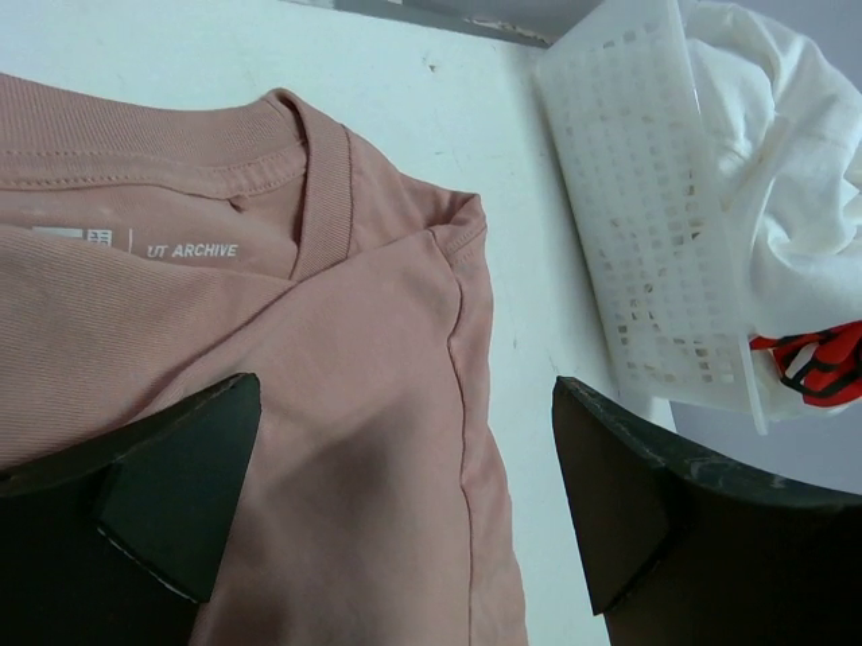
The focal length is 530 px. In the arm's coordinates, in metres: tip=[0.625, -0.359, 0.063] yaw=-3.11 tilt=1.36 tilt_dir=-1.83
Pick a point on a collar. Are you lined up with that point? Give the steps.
Collar: pixel (317, 175)
Going straight down, the gripper lands at: (318, 400)
Gap right in the picture ≈ -0.015 m
Gap up in the picture ≈ 0.073 m
Picture right, in the arm's axes = (cos(yaw), sin(yaw)) = (cos(-3.11), sin(-3.11)) = (-1.000, -0.032)
Picture up, in the arm's axes = (-sin(yaw), cos(yaw)) = (0.032, -1.000)
Move = gap right × picture right + gap up × picture up = -0.015 × (-1.000, -0.032) + 0.073 × (0.032, -1.000) = (0.017, -0.073) m
Goal = tip + move = (0.625, -0.359) + (0.017, -0.073) = (0.642, -0.432) m
Distance to move = √(0.017² + (-0.073)²) = 0.075 m
Lined up (within 0.02 m)? 0.075 ≥ 0.02, so no
